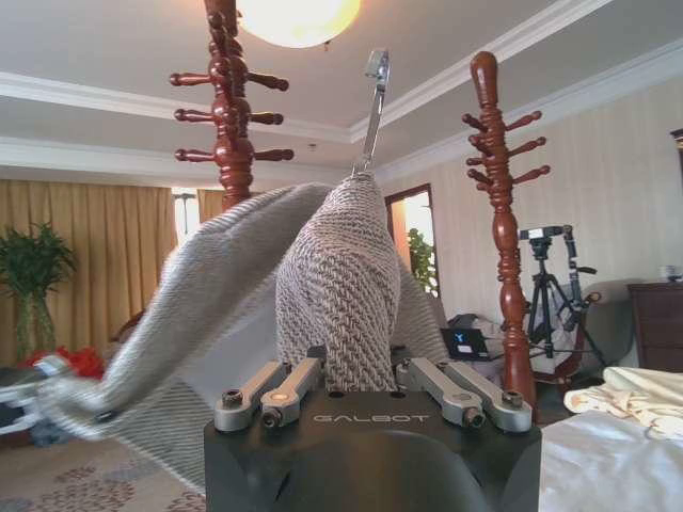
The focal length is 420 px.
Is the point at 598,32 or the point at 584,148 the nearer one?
the point at 598,32

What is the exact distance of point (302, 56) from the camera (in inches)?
114.22

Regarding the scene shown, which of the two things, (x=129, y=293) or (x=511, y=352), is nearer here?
(x=511, y=352)

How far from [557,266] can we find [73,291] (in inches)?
188.41

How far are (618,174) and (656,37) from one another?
3.062 ft

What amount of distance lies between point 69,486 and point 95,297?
99.65 inches

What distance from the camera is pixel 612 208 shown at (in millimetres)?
3257

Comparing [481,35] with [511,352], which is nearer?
[511,352]

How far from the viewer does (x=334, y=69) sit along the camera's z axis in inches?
122.92

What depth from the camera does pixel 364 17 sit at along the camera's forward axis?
2.50m

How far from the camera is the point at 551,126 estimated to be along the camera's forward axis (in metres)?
3.66

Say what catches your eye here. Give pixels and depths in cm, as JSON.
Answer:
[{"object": "potted plant", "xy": [33, 273], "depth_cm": 377.6}]

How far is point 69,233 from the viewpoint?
173.39 inches

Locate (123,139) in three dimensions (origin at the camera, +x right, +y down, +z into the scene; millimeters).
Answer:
(-2003, -1127, 3892)

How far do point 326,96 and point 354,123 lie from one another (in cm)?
70.4

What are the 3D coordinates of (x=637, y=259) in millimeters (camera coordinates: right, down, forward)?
(2258, 5, 3105)

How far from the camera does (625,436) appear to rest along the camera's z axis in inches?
40.20

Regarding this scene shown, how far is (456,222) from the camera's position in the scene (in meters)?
4.64
